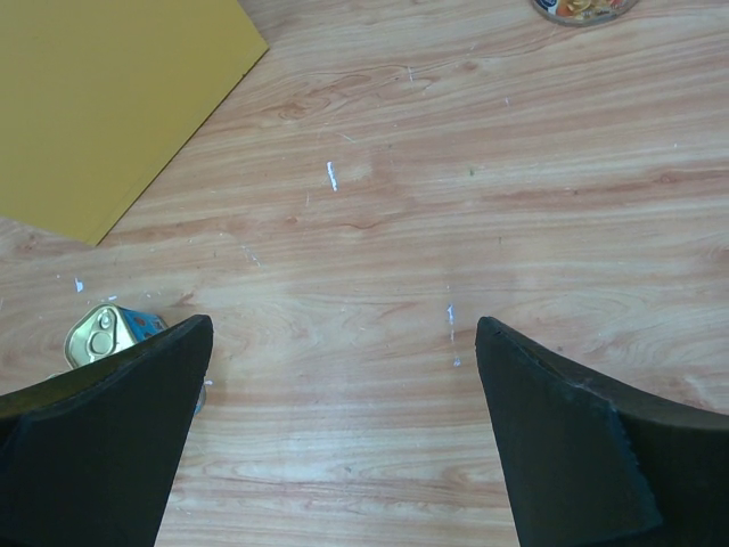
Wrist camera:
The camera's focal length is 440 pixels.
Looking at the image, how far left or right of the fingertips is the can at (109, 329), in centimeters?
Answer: 17.5 to the left
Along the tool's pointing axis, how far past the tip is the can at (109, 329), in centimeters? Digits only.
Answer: 9.1
